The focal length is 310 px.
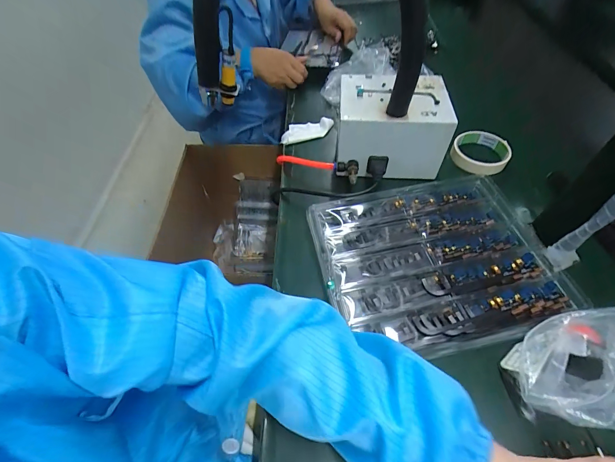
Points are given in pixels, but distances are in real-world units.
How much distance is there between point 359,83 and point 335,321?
1.217 ft

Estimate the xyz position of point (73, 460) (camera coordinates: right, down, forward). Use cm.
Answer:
(-14.6, 14.3, 19.2)

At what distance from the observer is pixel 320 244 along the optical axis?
1.304ft

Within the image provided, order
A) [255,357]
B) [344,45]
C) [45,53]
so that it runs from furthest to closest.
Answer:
[45,53] > [344,45] > [255,357]

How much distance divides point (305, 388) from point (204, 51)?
0.39m

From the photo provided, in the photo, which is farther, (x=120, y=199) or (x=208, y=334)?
(x=120, y=199)

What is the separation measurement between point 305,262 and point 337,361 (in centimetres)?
25.0

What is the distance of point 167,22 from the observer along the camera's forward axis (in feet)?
2.25

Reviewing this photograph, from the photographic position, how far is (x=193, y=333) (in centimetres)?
22.4

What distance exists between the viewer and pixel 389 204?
44.8 cm

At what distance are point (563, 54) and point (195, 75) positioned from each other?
33.58 inches

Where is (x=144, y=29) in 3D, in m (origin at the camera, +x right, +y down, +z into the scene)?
(-0.338, -0.417, 0.636)

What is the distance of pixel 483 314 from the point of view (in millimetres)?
336

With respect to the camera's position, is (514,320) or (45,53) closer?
(514,320)

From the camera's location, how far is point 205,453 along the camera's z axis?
0.31 metres

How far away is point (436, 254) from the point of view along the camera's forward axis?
0.39 meters

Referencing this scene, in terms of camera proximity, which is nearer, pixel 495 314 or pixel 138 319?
pixel 138 319

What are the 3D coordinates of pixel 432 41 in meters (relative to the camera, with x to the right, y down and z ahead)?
(0.301, -0.456, 0.740)

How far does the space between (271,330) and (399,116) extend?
335mm

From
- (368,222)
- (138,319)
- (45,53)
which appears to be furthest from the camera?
(45,53)

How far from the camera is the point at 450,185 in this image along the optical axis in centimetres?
45.6

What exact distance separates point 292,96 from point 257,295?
589 mm

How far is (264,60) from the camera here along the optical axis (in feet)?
1.94
